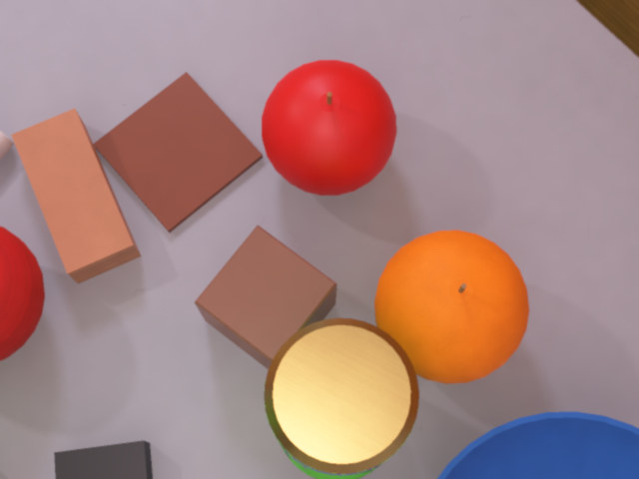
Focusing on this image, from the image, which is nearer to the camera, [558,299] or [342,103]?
[342,103]

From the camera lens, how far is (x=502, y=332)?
0.468m

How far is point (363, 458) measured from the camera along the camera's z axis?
1.294 feet

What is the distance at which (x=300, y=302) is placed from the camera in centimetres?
48.4

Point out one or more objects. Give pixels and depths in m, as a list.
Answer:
- cube (266, 296): 0.485 m
- tile (178, 152): 0.557 m

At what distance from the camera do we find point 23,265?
0.488 metres

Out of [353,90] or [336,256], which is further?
[336,256]

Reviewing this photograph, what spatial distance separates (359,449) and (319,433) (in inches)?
0.71

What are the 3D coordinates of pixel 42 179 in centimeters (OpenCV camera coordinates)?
(-15.4, -3.4, 53.2)

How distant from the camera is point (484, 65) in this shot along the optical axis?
1.894 feet

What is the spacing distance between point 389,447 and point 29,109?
31.3 cm

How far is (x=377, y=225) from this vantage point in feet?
1.803

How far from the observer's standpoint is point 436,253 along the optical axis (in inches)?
18.66

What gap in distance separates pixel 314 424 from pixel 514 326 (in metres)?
0.128

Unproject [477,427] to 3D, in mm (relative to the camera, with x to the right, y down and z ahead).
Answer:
(86, 102, 518)

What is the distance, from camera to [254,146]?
55.8cm

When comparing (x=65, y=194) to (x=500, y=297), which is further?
(x=65, y=194)

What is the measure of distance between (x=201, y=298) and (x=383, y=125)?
132mm
